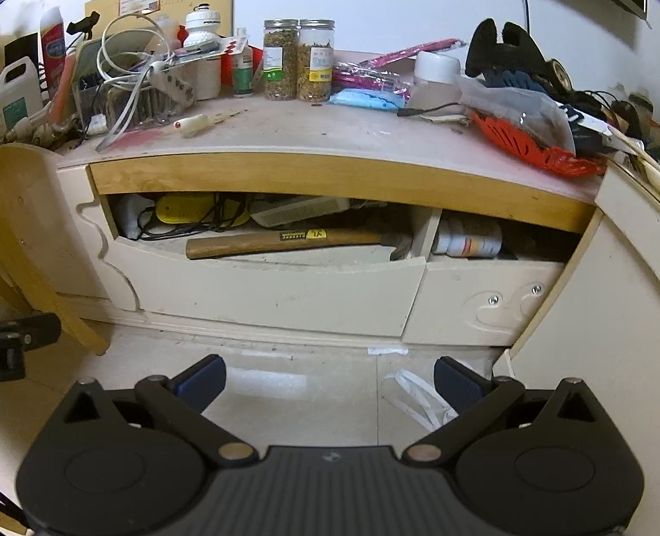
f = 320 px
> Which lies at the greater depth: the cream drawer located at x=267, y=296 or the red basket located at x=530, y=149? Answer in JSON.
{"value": "cream drawer"}
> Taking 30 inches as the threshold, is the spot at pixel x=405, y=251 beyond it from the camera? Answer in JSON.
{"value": false}
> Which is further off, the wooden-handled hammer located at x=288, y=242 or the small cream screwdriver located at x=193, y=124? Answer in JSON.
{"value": "wooden-handled hammer"}
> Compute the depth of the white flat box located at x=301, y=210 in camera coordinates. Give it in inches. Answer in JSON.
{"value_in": 18.4}
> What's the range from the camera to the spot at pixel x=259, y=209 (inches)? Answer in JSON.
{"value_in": 18.9}
